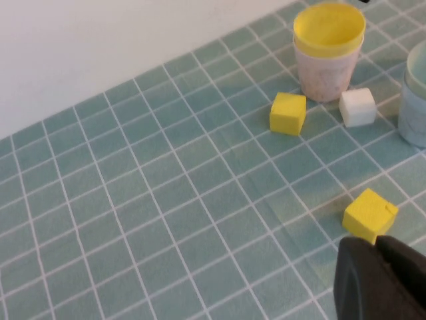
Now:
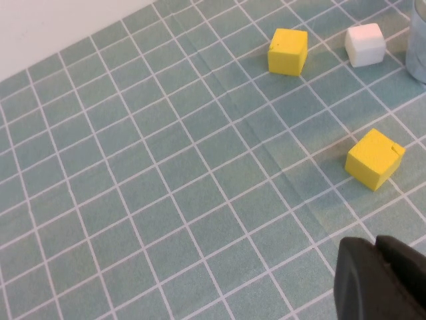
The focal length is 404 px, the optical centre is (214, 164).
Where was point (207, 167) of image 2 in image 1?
[211, 219]
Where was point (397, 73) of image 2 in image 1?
[390, 136]
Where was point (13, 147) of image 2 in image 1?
[26, 196]
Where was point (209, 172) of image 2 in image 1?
[213, 224]
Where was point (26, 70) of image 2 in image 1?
[41, 122]
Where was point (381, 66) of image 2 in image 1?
[375, 128]
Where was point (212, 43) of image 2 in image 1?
[218, 102]
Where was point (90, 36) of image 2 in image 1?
[103, 92]
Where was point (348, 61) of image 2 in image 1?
[343, 123]
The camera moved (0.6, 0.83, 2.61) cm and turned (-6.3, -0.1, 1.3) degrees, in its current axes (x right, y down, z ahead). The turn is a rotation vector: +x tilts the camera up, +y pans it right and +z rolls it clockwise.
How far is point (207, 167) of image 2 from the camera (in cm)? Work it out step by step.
Match in image 1: (211, 219)
Lens distortion: small
Without the rotation = (211, 219) rotated by (6.3, 0.1, -1.3) degrees = (212, 174)
Shift in y = 174 − 167 = 7 px, too small to triangulate
Depth by eye ≈ 43.7 cm
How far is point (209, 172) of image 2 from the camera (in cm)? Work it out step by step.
Match in image 1: (213, 224)
Lens distortion: small
Without the rotation = (213, 224) rotated by (6.3, 0.1, -1.3) degrees = (215, 179)
Shift in y = 179 − 172 = 7 px, too small to triangulate
Depth by eye ≈ 43.4 cm
